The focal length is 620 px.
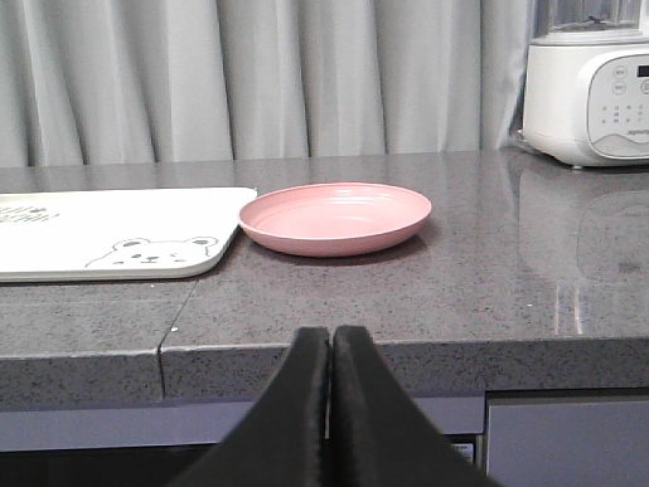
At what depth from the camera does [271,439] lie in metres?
0.08

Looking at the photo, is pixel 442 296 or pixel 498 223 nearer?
pixel 442 296

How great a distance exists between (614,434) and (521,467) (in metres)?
0.07

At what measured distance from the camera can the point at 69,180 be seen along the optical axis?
94.8 cm

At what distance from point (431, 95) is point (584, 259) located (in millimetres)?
537

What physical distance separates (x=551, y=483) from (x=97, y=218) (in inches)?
21.23

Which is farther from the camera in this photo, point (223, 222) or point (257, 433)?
point (223, 222)

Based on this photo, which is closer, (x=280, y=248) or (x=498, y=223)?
(x=280, y=248)

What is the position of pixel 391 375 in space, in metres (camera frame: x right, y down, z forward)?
(0.010, 0.021, 0.098)

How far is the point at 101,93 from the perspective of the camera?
103.1 cm

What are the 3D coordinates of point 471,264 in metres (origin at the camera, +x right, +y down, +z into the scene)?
(0.130, 0.019, 0.553)

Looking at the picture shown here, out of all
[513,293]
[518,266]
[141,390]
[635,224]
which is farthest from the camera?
[635,224]

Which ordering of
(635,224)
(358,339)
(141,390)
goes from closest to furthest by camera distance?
(358,339) → (141,390) → (635,224)

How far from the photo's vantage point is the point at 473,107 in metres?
1.01

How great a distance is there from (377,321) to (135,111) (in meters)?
0.72

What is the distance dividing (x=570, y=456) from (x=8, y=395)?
406mm

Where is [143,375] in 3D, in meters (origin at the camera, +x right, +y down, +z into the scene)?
(-0.125, 0.092, 0.439)

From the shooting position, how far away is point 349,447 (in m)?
0.08

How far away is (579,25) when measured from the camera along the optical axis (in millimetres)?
883

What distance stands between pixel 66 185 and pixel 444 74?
23.76 inches

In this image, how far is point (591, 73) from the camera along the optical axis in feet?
2.56

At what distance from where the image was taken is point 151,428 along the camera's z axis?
469 mm

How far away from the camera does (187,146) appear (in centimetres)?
104.4
